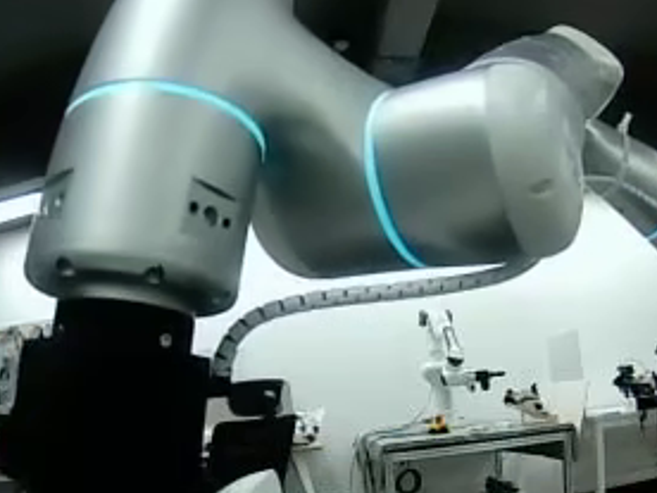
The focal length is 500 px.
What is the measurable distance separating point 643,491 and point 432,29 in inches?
137.73

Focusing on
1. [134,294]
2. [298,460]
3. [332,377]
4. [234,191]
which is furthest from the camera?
[332,377]

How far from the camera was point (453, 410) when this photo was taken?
2.615 meters

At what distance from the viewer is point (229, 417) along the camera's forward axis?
2.891 meters

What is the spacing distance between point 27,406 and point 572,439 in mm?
2474

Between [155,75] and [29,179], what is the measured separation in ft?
11.444

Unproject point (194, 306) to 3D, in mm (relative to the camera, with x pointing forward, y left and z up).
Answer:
(188, 52, -21)

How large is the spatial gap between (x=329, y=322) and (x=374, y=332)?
289 mm

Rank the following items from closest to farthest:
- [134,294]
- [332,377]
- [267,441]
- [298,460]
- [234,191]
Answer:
[134,294] → [234,191] → [267,441] → [298,460] → [332,377]

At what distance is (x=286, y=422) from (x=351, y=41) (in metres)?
2.434

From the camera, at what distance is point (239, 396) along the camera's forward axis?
2024 mm

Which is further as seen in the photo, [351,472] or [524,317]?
[524,317]

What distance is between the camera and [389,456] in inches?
80.72

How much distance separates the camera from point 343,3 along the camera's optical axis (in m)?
2.862

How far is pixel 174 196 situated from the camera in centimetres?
17.7

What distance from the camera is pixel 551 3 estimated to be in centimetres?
276.6

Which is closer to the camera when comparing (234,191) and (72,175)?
(72,175)

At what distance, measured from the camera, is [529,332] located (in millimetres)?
3102

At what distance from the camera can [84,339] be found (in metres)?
0.167

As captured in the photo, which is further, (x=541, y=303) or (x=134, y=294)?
(x=541, y=303)

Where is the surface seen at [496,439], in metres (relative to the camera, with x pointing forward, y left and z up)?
(2.059, -0.768, -0.844)

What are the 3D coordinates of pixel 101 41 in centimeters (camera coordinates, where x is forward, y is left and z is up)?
(21.1, 10.6, 10.6)

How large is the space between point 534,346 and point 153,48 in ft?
10.751
